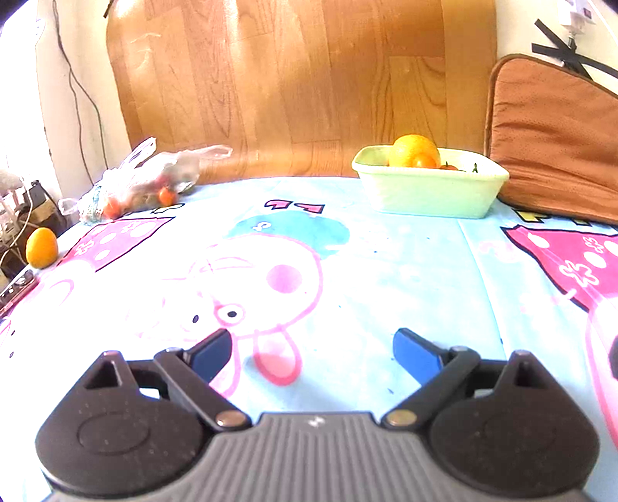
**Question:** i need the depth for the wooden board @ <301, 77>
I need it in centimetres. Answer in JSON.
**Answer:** {"answer_cm": 38.7}

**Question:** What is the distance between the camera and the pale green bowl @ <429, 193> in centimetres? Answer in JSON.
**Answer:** {"answer_cm": 26.0}

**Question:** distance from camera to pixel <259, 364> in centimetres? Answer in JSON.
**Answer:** {"answer_cm": 14.9}

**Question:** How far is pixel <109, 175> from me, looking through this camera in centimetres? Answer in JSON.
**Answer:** {"answer_cm": 38.9}

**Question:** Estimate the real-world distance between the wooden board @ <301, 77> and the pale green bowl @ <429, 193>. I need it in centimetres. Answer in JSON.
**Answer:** {"answer_cm": 29.3}

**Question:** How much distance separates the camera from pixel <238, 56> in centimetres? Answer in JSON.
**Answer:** {"answer_cm": 38.0}

